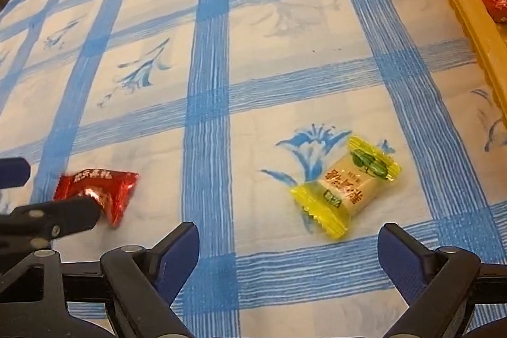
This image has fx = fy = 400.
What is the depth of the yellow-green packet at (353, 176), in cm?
18.9
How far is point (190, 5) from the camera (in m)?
0.322
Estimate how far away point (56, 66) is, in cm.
32.1
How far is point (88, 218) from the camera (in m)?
0.183
